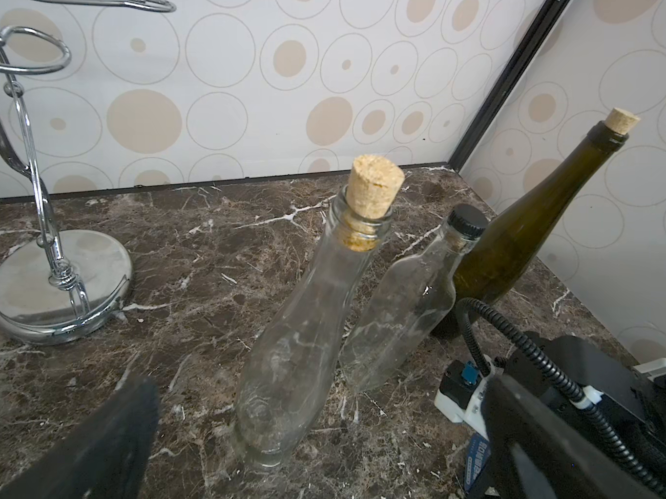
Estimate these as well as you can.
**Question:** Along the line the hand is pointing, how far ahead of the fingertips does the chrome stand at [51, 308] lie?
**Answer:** Roughly 217mm

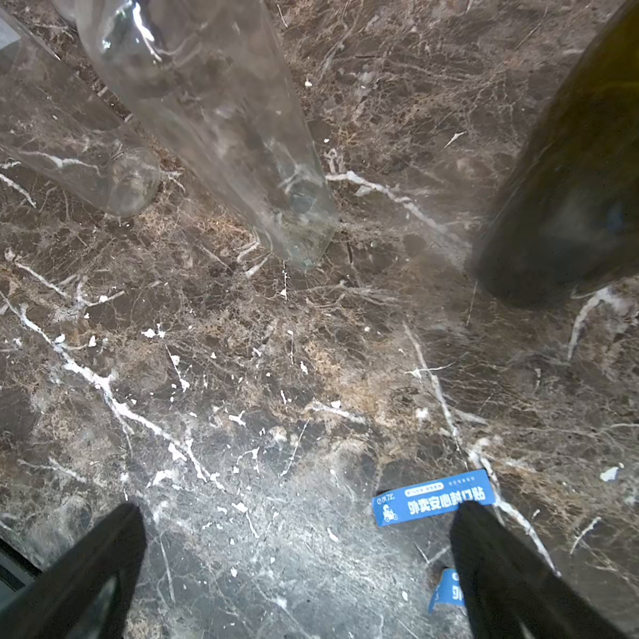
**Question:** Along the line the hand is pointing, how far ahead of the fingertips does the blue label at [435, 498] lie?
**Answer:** Roughly 105mm

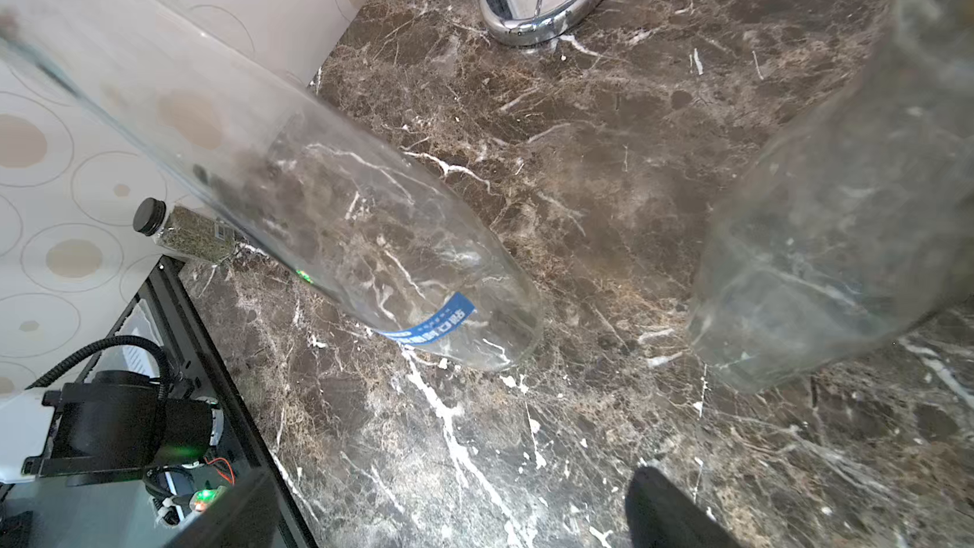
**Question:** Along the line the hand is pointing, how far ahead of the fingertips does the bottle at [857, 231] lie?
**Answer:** Roughly 21mm

